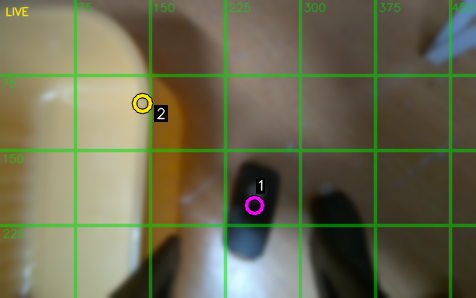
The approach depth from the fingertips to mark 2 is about 19 millimetres.
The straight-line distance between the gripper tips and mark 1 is 29 millimetres.
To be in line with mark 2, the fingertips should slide 49 millimetres to the left.
